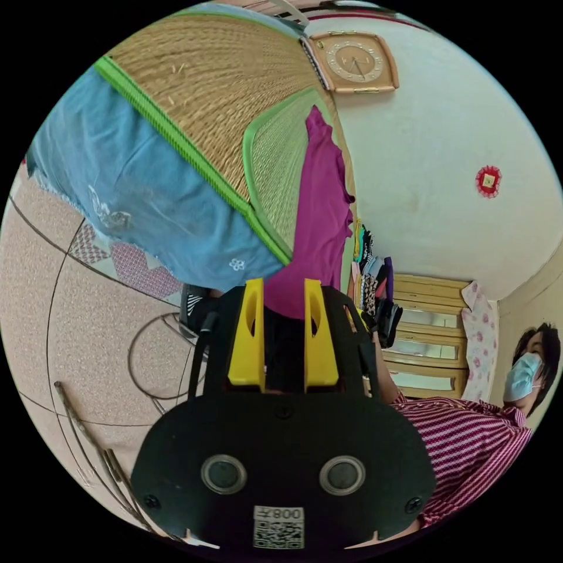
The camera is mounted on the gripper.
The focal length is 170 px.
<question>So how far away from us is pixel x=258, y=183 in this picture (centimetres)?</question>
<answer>18</answer>
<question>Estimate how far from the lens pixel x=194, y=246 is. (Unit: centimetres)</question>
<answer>24</answer>
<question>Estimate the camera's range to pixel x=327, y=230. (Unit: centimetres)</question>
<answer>55</answer>
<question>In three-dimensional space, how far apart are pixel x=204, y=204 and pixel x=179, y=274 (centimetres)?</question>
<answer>27</answer>
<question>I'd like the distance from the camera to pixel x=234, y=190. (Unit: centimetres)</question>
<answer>16</answer>
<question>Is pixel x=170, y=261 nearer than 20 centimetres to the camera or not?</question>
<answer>No</answer>
